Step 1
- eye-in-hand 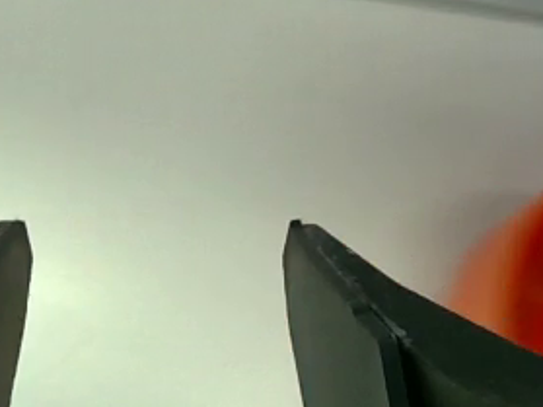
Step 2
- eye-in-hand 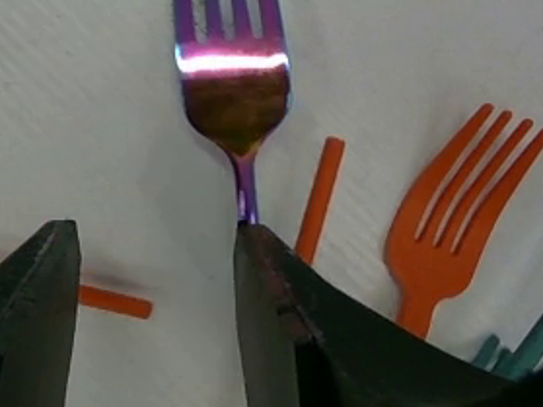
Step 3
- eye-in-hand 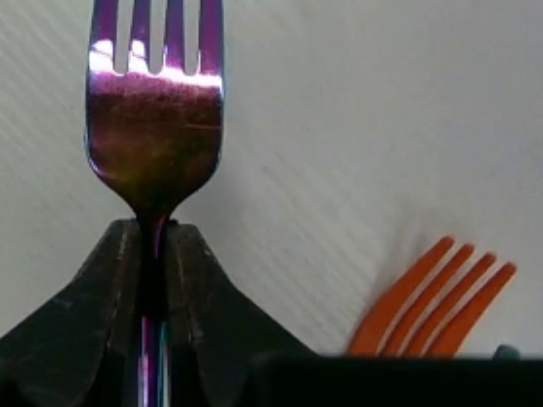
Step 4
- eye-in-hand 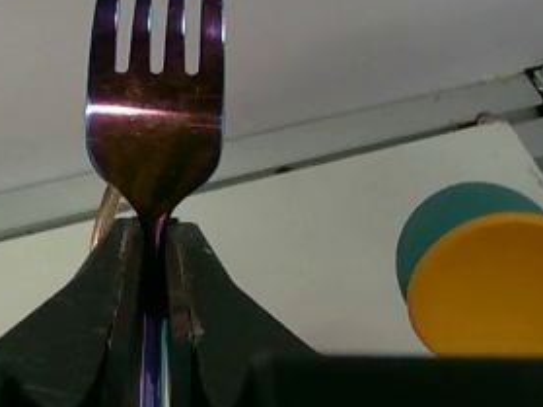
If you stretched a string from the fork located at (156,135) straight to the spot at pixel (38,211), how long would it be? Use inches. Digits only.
9.3
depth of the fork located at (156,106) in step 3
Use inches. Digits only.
5.0
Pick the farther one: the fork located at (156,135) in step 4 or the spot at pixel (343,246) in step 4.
spot at pixel (343,246) in step 4
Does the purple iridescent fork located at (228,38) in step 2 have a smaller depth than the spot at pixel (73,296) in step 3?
nope
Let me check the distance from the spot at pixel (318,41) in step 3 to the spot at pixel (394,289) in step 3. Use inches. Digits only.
2.3
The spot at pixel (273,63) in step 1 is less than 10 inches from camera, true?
nope
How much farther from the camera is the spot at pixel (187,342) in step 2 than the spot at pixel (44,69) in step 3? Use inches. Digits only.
1.1
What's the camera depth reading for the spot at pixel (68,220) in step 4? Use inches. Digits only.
13.5
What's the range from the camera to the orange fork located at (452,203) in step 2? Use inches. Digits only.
7.6
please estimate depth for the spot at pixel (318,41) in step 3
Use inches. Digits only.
6.7
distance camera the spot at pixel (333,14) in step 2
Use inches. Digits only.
7.0
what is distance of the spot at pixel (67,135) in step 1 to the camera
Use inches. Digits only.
15.1
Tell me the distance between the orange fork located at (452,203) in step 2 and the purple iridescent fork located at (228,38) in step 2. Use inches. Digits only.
2.6
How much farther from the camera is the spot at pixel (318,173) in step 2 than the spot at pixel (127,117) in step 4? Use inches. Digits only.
2.4
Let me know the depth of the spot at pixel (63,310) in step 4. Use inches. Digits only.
3.8
